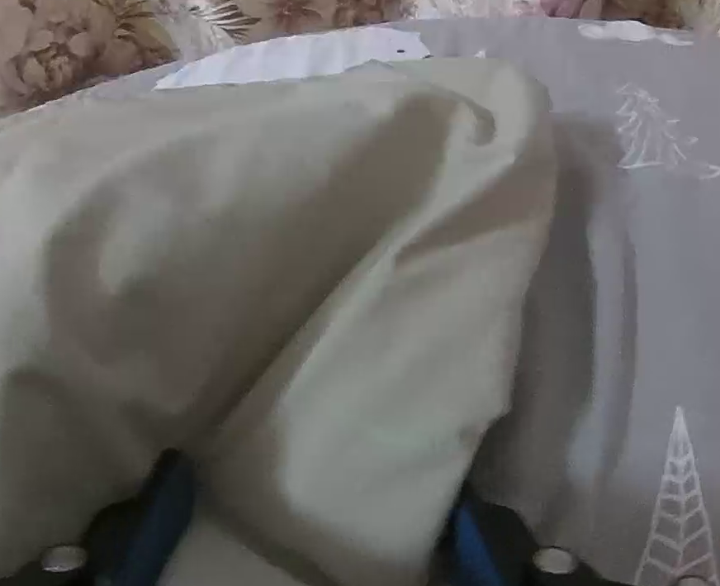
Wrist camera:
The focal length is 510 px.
Taking depth into account, pixel <310, 220> and pixel <365, 269> are 1.7 cm apart.
Of pixel <258, 264> and pixel <76, 573>, the camera is farther from pixel <258, 264>.
The estimated depth of pixel <378, 96> from the camera is 13.0 cm.
